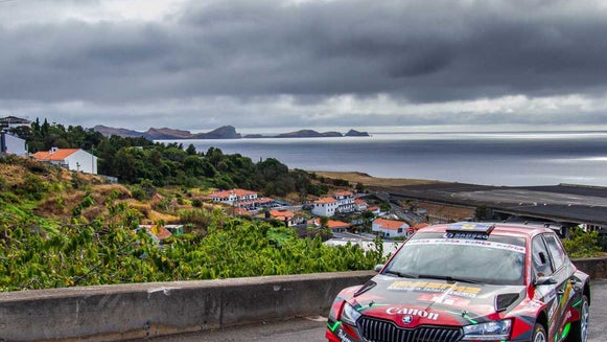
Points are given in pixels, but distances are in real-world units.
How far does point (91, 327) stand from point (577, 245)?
16.6m

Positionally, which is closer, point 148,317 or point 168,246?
point 148,317

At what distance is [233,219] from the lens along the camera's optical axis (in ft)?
37.2

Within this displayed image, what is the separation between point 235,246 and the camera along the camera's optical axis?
10186 mm

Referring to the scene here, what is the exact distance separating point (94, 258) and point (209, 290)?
1.90m

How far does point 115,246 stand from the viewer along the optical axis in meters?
8.49

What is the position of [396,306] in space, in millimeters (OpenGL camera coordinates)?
(833, -1217, -5219)

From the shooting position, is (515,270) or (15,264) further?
(15,264)

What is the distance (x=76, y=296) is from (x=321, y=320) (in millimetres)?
3332

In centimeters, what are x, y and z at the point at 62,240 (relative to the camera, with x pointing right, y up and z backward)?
(-323, -93, -806)

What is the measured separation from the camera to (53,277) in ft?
25.2

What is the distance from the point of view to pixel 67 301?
624 cm

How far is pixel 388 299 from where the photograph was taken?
542cm

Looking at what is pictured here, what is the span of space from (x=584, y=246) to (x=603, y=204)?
214 ft

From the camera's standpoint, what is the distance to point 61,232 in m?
8.62

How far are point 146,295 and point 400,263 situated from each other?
2.89 metres

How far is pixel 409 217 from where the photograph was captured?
247 feet

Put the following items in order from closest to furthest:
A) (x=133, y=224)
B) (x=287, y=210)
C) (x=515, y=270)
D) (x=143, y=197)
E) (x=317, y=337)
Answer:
(x=515, y=270) → (x=317, y=337) → (x=133, y=224) → (x=143, y=197) → (x=287, y=210)

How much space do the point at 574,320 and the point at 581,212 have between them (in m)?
67.9

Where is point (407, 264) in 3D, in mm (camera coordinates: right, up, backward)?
(1150, -1024, -6411)

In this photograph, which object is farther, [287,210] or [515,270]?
[287,210]

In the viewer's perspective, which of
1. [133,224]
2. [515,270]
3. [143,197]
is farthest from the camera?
[143,197]

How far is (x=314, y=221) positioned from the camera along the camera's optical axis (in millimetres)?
62822
